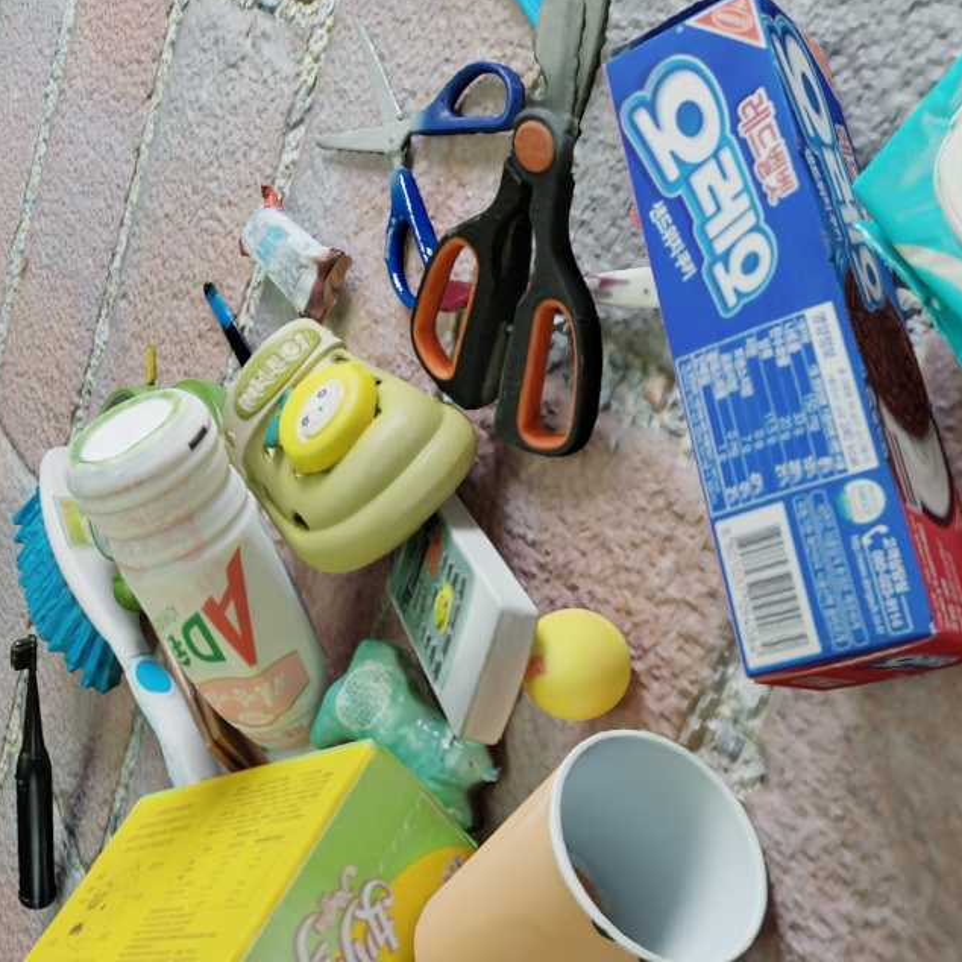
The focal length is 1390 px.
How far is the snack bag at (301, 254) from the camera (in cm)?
72.7
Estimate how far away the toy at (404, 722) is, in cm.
58.7
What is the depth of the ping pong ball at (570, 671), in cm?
50.6
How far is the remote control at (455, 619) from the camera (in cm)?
55.2
